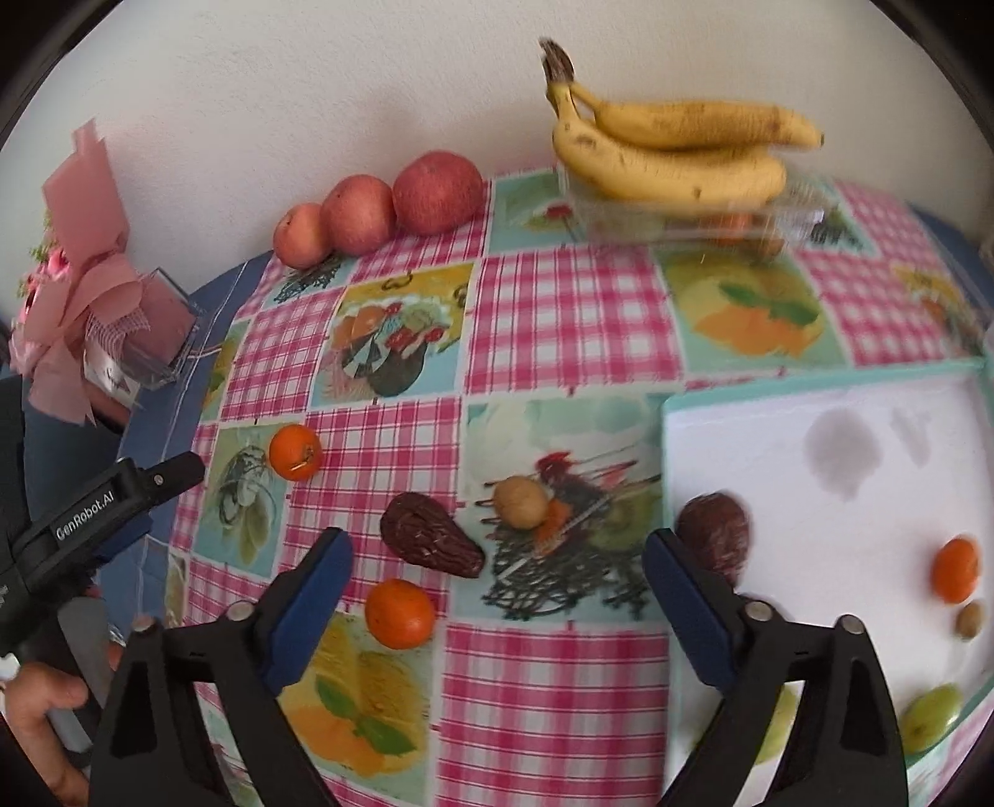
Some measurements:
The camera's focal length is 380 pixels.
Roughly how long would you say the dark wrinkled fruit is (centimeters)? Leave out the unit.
4.9
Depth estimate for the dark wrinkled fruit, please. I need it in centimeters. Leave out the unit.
16.6
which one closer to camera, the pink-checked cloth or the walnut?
walnut
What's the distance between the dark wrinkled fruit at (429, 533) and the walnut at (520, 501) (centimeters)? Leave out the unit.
4.3
